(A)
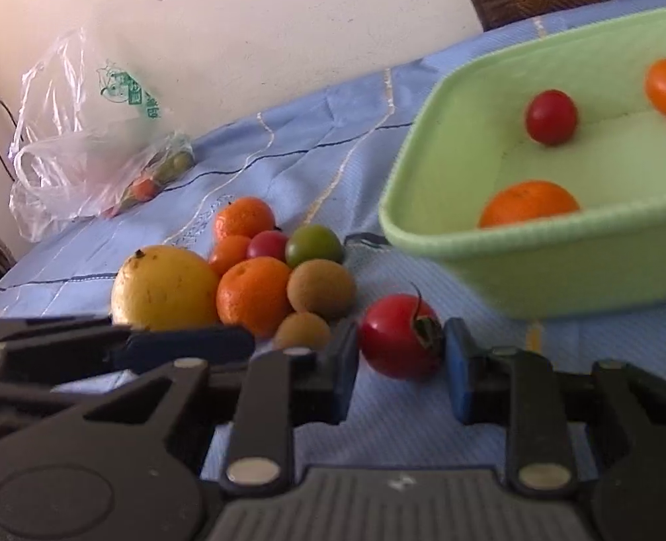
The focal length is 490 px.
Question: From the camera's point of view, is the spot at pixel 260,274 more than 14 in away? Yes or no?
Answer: No.

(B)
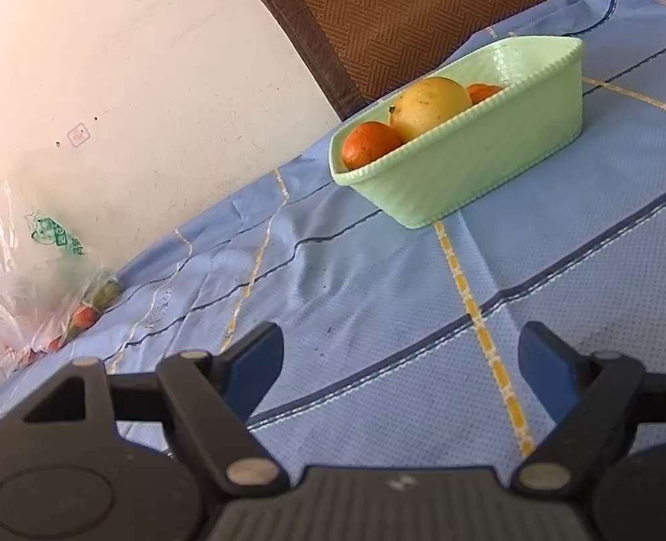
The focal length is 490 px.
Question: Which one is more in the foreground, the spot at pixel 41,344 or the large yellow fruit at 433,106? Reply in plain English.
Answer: That's the large yellow fruit at 433,106.

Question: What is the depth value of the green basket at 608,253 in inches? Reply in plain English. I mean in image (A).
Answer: Close to 4.6 in.

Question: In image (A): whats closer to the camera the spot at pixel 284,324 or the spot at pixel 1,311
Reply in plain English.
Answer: The spot at pixel 284,324 sits closer.

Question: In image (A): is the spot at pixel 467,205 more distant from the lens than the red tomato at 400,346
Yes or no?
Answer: Yes.

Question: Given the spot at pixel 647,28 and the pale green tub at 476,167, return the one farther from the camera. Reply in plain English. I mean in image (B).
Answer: Probably the spot at pixel 647,28.

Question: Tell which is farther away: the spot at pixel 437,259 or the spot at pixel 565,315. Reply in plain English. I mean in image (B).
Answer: It would be the spot at pixel 437,259.

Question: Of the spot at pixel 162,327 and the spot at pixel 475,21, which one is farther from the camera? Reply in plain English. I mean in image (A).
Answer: I think the spot at pixel 475,21.

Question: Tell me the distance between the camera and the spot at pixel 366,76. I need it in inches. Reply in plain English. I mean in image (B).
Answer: It's 21.1 in away.

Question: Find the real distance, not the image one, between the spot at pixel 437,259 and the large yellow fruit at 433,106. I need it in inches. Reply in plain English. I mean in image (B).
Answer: Around 4.4 in, point to point.

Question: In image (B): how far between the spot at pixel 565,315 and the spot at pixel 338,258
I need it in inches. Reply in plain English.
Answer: ~7.0 in

